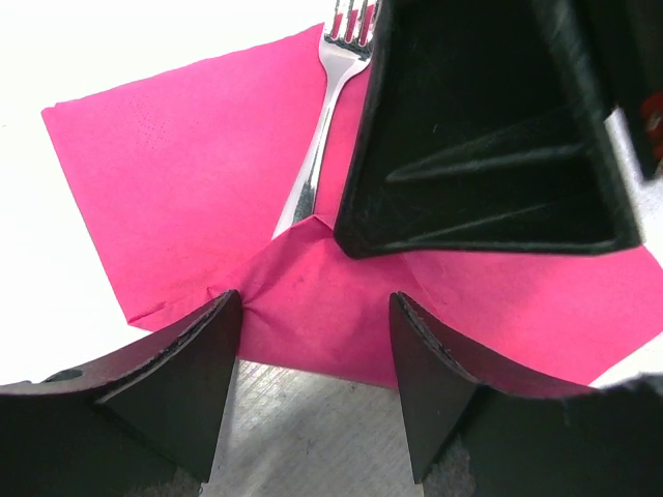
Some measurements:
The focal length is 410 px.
Input: Looking at the gripper, is the fork off to its left or its right? Reply in plain English.
Output: To reach the fork, the hand has to go right.
Input: gripper pushed 0.075 metres where it points... still short of the fork?
Output: yes
Input: By how much, and which way, is the pink napkin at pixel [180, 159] off to the side of the gripper in metres? A rough figure will do. Reply in plain English.
Output: The side offset from the fingertips to the pink napkin works out to 0.06 metres left.
Input: Along the approach vector, what's the offset from the TCP to the pink napkin in metres? A rough figure will do. Reply in plain English.
Output: Along where the gripper points, the separation between its tips and the pink napkin is 0.06 metres.
